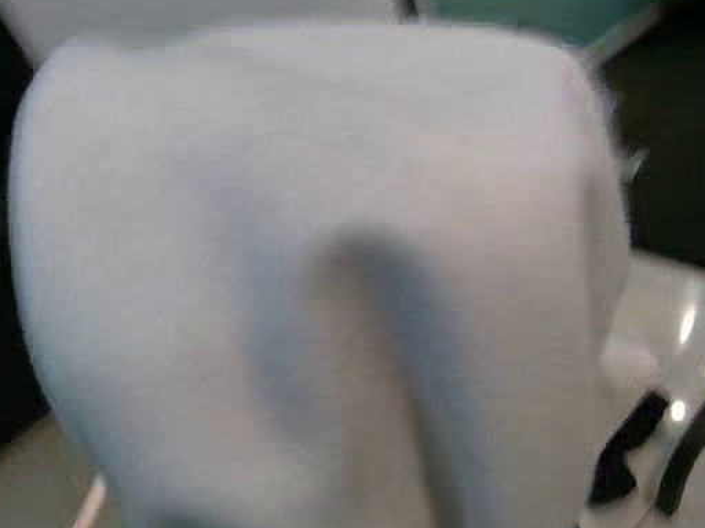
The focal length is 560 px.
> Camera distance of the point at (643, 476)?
Roughly 79.1 cm.
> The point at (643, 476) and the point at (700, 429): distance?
Roughly 12.2 cm.
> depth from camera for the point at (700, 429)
Roughly 71.6 cm.
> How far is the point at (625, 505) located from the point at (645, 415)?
Roughly 13.4 cm.
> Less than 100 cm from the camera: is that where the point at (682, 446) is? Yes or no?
Yes.
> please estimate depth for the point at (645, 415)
Roughly 82.4 cm.
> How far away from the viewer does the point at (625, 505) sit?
Roughly 77.3 cm.
